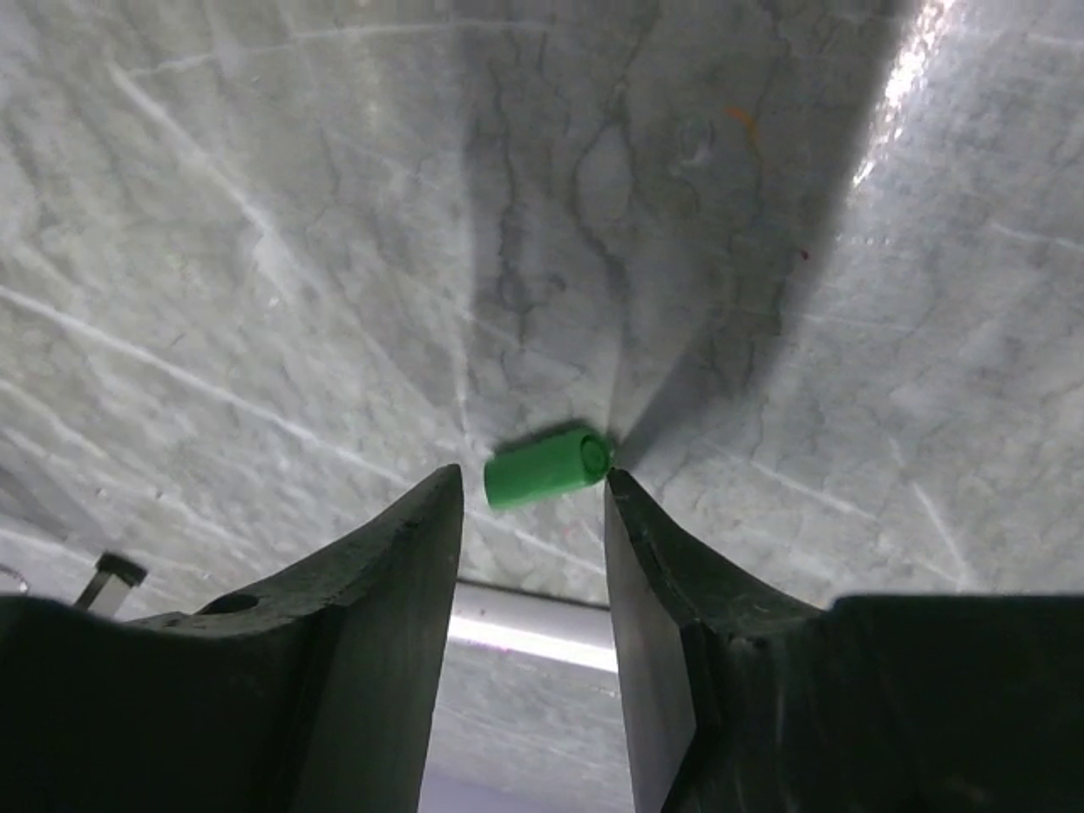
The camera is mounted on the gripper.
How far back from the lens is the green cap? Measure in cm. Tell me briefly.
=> Close to 14.1 cm.
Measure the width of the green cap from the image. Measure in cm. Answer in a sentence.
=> It's about 1.2 cm across.
